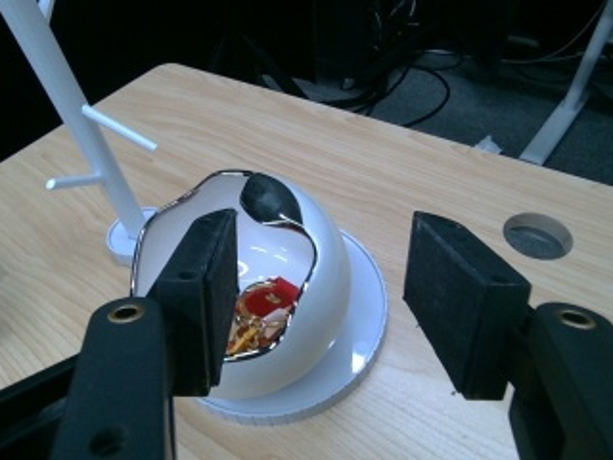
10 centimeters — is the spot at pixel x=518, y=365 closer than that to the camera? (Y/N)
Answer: Y
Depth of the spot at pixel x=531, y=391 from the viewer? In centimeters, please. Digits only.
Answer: 7.0
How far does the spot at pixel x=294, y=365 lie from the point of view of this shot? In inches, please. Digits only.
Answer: 8.3
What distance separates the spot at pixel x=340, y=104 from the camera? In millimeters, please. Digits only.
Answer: 1564
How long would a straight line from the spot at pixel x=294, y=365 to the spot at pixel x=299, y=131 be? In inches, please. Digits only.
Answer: 12.2
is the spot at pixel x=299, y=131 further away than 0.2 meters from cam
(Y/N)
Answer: Y
